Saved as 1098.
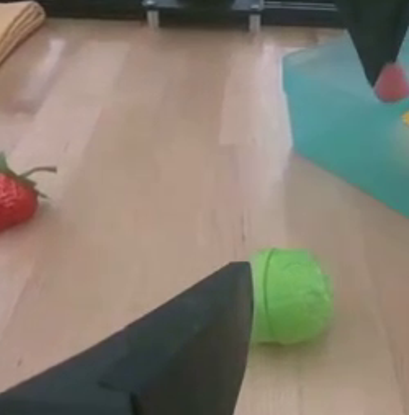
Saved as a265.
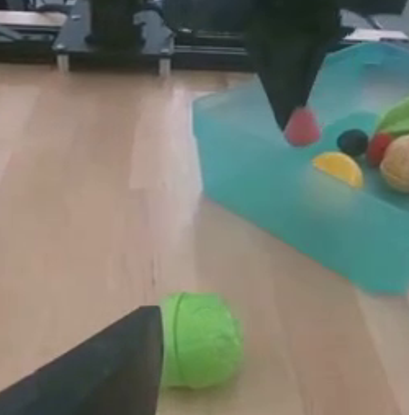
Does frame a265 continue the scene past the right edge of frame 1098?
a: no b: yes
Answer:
b
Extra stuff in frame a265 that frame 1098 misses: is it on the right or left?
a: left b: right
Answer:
b
